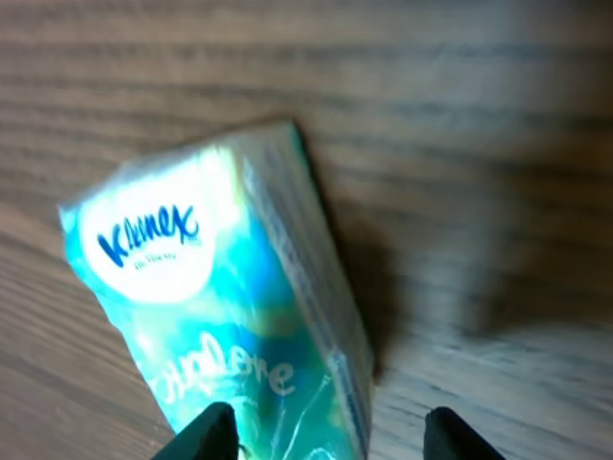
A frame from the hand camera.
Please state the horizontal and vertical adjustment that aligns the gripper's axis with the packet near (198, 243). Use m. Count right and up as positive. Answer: (-0.025, 0.037)
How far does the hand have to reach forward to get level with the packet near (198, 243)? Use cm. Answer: 0.7
